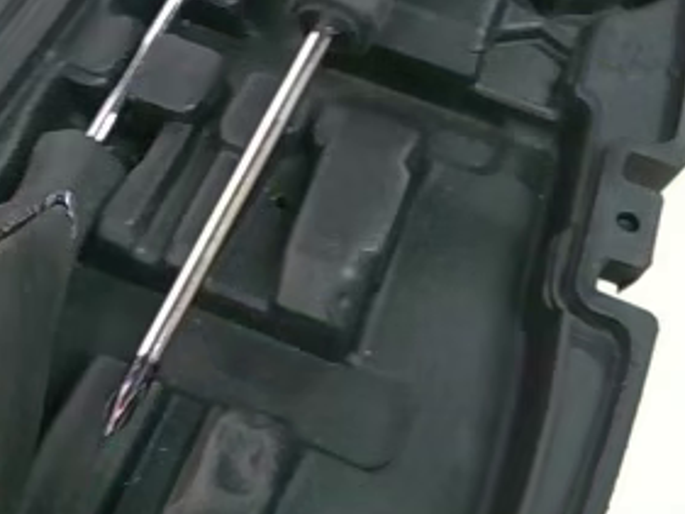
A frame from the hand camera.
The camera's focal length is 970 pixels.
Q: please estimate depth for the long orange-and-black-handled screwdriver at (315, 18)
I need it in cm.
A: 20.3 centimetres
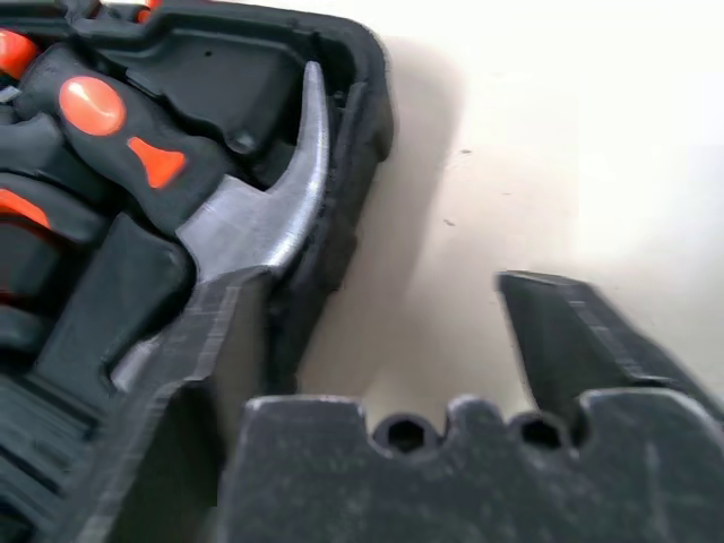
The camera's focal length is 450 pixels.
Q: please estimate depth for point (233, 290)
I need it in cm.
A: 8.0 centimetres
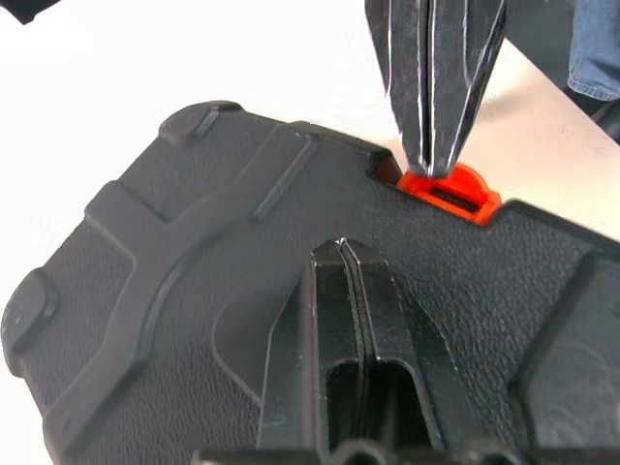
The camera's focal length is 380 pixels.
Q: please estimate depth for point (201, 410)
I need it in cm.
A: 9.8 centimetres
